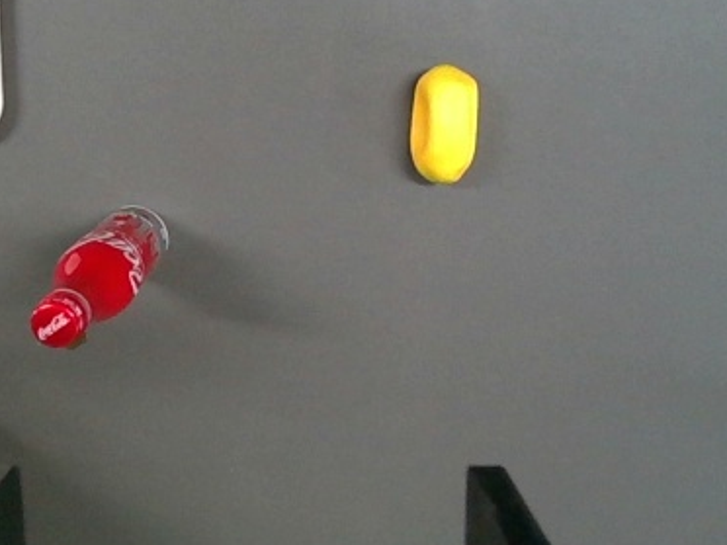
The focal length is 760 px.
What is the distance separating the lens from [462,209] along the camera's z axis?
0.584m

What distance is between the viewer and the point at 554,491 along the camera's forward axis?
0.663 meters

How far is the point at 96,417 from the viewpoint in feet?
2.006

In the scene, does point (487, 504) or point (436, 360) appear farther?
point (436, 360)

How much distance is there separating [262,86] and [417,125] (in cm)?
11.6

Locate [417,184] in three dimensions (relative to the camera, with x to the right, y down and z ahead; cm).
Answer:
(3.9, -6.7, 57.5)

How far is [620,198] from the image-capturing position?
1.939 feet

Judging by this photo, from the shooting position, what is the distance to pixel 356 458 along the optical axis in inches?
25.19

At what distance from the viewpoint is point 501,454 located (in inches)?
25.53

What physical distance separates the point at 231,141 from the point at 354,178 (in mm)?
97

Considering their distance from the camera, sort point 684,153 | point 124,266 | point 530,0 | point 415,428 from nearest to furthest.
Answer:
point 124,266 → point 530,0 → point 684,153 → point 415,428

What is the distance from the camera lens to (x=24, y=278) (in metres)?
0.571

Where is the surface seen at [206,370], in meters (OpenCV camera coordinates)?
(-0.128, 0.079, 0.606)

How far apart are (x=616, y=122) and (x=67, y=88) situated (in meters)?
0.408

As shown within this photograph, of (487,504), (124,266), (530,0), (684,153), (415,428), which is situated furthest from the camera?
(415,428)

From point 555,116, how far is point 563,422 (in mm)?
251

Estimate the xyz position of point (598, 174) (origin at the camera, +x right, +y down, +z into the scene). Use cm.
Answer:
(17.6, -7.5, 58.4)

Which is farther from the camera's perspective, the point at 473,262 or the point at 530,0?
the point at 473,262

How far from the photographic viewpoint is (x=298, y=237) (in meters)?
0.579

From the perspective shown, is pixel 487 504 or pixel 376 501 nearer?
pixel 487 504

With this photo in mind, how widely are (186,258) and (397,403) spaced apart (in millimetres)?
207

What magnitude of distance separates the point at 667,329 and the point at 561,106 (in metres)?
0.200

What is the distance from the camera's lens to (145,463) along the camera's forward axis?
2.058 ft
